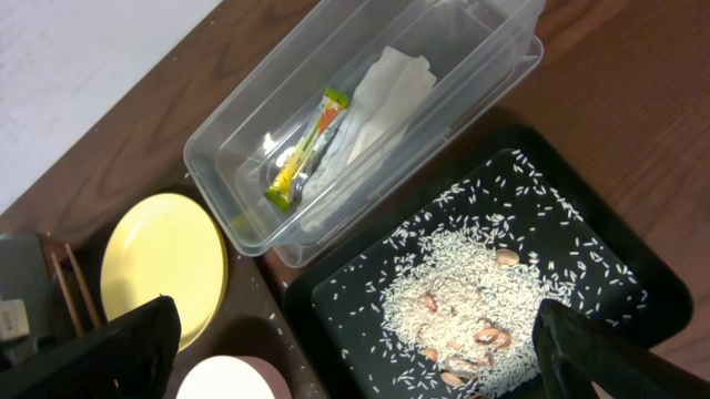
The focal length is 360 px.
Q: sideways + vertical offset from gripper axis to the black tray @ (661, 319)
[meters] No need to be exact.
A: It's 0.23 m right and 0.12 m down.
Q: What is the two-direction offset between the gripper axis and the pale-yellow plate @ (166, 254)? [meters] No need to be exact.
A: You'd move 0.23 m left and 0.17 m down.
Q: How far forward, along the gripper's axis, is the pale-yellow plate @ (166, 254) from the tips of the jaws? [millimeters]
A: Still 295 mm.
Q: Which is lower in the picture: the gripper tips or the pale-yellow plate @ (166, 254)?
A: In the picture, the gripper tips appear lower than the pale-yellow plate @ (166, 254).
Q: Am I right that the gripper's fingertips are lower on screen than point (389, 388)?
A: No.
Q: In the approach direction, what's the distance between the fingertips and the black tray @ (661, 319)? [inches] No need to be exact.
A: 5 in in the pointing direction.
